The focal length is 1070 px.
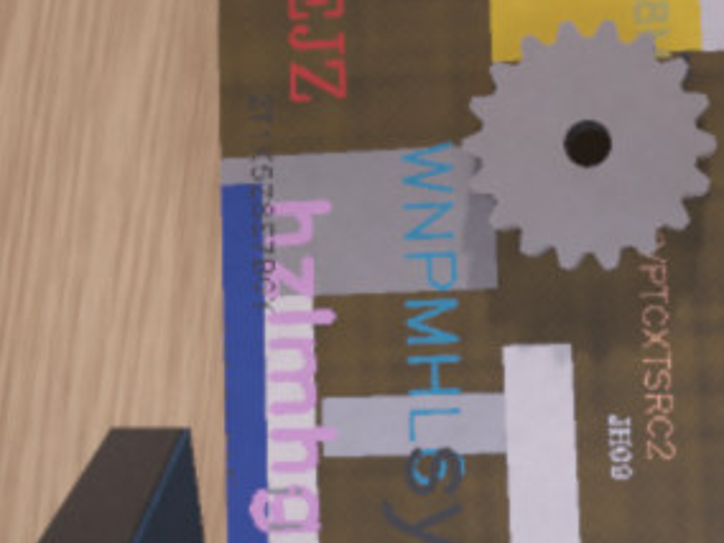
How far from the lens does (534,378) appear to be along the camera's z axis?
0.217m

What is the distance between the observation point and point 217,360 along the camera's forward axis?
238 millimetres

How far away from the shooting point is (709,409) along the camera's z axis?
0.683 feet

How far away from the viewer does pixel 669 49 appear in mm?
209

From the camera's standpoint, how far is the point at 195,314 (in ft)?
0.783

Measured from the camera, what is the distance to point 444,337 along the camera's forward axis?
222 mm

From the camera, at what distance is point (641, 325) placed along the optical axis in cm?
21.1
